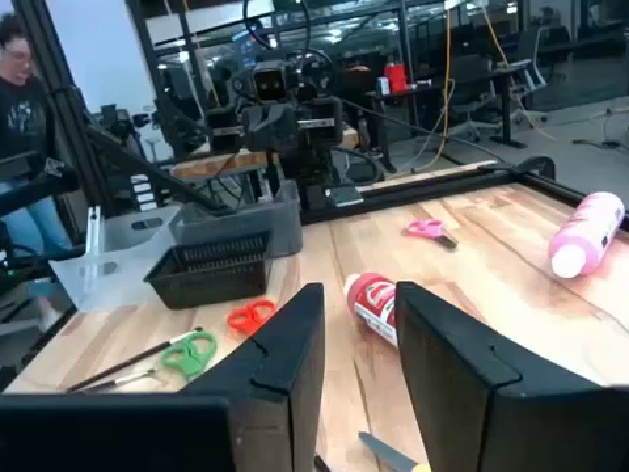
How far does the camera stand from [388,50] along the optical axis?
4108 mm

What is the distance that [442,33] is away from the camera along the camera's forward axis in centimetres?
401.1

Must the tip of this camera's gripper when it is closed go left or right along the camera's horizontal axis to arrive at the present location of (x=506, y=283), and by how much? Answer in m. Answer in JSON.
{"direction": "right", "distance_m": 0.193}

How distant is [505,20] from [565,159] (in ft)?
5.715

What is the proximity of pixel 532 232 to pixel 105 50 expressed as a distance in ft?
11.624

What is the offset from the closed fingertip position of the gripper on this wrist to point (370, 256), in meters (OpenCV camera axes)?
(0.063, 0.010, 0.475)

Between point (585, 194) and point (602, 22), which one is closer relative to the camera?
point (585, 194)

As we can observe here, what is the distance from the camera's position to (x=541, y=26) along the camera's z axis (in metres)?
4.352

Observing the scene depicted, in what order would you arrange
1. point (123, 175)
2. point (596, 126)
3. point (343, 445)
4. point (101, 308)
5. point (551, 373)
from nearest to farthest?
1. point (551, 373)
2. point (343, 445)
3. point (101, 308)
4. point (123, 175)
5. point (596, 126)

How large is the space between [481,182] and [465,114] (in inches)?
160.69

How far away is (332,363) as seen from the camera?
38.8cm

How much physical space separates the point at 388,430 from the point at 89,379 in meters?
0.311

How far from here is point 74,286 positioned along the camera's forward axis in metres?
0.585

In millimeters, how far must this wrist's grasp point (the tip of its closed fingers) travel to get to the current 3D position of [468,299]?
362

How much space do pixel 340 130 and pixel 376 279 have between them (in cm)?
24.1

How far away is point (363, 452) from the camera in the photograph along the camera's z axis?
0.292 meters

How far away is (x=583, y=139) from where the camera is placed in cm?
379.4

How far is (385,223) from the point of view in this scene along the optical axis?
0.692m

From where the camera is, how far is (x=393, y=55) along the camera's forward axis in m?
4.120

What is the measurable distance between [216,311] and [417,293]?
0.458 metres

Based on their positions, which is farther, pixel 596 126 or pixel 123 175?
pixel 596 126

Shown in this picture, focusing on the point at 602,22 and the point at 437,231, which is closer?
the point at 437,231

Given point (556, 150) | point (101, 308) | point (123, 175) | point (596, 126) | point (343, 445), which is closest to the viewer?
point (343, 445)

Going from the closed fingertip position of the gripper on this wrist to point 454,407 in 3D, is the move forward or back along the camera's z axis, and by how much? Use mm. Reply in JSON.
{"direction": "back", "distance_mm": 40}

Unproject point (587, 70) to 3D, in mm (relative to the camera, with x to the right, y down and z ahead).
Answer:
(3022, -1831, 4540)

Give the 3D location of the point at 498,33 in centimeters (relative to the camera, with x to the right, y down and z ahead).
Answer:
(187.3, -205.7, 421.2)

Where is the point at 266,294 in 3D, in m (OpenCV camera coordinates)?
(-0.060, 0.073, 0.539)
